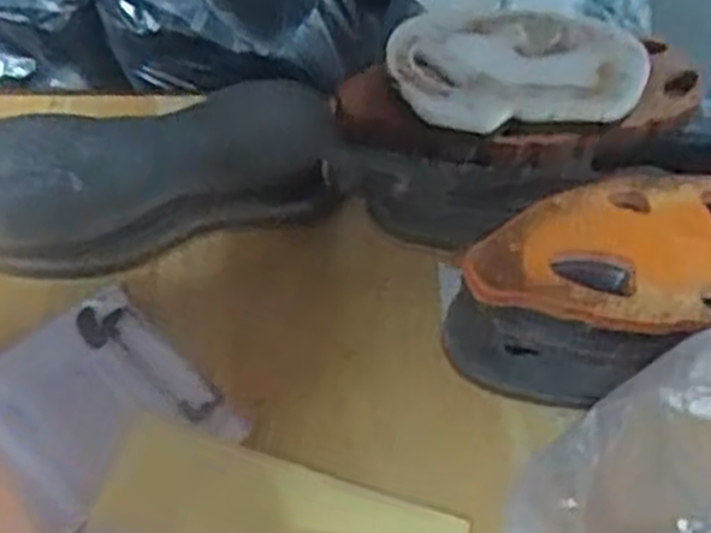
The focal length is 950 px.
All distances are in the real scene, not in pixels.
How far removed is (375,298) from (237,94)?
0.181 meters

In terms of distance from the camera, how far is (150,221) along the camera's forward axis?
0.623 metres

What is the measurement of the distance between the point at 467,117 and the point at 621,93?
95 millimetres

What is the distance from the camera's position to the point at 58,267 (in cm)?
60.7

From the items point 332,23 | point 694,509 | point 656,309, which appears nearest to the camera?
point 694,509

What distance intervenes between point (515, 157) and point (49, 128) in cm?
31.7

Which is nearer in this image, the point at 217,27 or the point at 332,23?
the point at 217,27

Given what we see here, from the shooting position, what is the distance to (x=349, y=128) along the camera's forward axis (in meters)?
0.612

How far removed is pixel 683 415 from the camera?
13.69 inches

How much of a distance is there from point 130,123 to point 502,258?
28.9cm

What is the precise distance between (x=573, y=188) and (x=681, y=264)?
0.077 meters

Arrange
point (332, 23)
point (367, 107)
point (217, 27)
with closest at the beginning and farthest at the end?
1. point (367, 107)
2. point (217, 27)
3. point (332, 23)

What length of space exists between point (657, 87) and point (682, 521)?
361mm

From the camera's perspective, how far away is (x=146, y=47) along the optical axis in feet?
2.510

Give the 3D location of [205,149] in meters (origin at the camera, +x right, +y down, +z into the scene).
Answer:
(-0.103, -0.080, 0.644)

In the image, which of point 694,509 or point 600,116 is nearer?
point 694,509

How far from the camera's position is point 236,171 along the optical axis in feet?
2.067

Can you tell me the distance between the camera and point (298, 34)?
82.6 centimetres

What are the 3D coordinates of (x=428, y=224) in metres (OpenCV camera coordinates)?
(0.050, -0.029, 0.651)

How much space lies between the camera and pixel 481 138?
566mm

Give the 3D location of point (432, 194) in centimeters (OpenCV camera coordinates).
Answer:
(5.0, -4.7, 62.0)

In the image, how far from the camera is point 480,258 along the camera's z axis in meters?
0.557

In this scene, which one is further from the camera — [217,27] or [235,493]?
[217,27]
